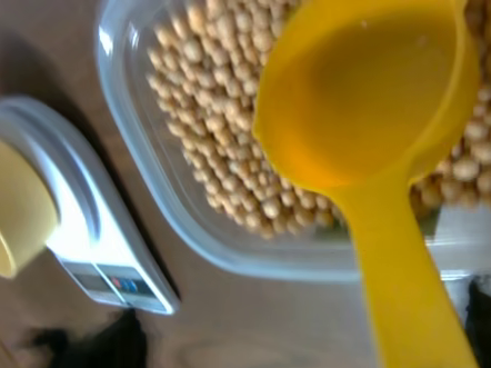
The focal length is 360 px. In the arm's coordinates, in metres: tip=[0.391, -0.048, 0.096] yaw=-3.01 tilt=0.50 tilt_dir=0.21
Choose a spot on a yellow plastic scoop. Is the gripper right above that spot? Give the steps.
Yellow plastic scoop: at (370, 73)
Spot straight below the gripper: (350, 248)
Offset right in the picture: about -0.001 m
Offset up in the picture: about 0.058 m
Picture right, in the arm's axes = (cos(yaw), sin(yaw)) = (cos(-3.01), sin(-3.01)) = (-0.991, -0.131)
Picture up, in the arm's axes = (-sin(yaw), cos(yaw)) = (0.131, -0.991)
Move = offset right * picture right + offset up * picture up = -0.001 * (-0.991, -0.131) + 0.058 * (0.131, -0.991) = (0.009, -0.057) m
Goal = tip + move = (0.391, -0.048) + (0.009, -0.057) = (0.400, -0.105) m
Length of the move = sqrt(0.009^2 + (-0.057)^2) = 0.058 m
Lined up (within 0.02 m)? 0.058 >= 0.02, so no
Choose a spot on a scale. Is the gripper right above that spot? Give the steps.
Scale: at (97, 245)
Spot straight below the gripper: (350, 248)
Offset right in the picture: about -0.247 m
Offset up in the picture: about -0.108 m
Picture right, in the arm's axes = (cos(yaw), sin(yaw)) = (cos(-3.01), sin(-3.01)) = (-0.991, -0.131)
Picture up, in the arm's axes = (-sin(yaw), cos(yaw)) = (0.131, -0.991)
Move = offset right * picture right + offset up * picture up = -0.247 * (-0.991, -0.131) + (-0.108) * (0.131, -0.991) = (0.231, 0.139) m
Goal = tip + move = (0.391, -0.048) + (0.231, 0.139) = (0.622, 0.091) m
Length of the move = sqrt(0.231^2 + 0.139^2) = 0.270 m
Lined up (within 0.02 m)? 0.270 >= 0.02, so no
